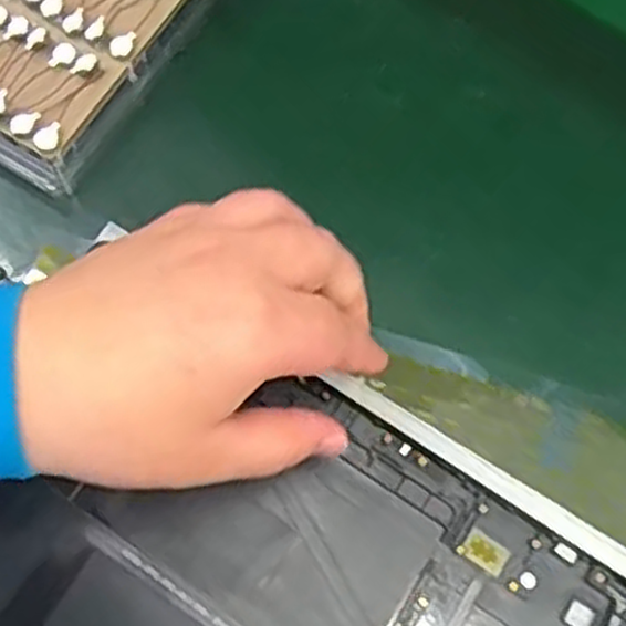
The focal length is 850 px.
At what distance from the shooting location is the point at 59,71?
0.333 metres

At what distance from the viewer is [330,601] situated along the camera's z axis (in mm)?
304

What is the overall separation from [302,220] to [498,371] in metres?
0.106

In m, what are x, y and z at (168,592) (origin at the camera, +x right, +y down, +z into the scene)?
(-0.051, 0.097, 0.299)

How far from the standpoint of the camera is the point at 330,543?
310 mm

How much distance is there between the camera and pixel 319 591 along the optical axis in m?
0.304

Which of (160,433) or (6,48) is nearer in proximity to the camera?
(160,433)

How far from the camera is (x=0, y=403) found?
0.220 m

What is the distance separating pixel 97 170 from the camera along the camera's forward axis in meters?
0.345

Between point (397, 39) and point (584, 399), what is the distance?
6.67 inches

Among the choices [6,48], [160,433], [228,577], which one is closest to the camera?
[160,433]

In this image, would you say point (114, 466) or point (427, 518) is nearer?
point (114, 466)

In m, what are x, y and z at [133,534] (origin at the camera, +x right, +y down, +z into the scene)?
(-0.065, 0.079, 0.304)

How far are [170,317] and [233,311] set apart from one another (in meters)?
0.017

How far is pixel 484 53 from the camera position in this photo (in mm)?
371

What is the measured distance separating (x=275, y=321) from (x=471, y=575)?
13.3 cm

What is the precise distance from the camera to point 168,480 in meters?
0.245

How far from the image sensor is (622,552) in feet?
1.036

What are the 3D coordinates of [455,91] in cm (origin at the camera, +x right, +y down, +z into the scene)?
(6.0, -9.4, 36.4)

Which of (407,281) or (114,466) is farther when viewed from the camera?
(407,281)

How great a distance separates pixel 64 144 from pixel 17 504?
0.459ft

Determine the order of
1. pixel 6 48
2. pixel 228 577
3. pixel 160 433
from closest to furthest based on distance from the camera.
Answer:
pixel 160 433 < pixel 228 577 < pixel 6 48

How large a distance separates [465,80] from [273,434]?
18.9 centimetres
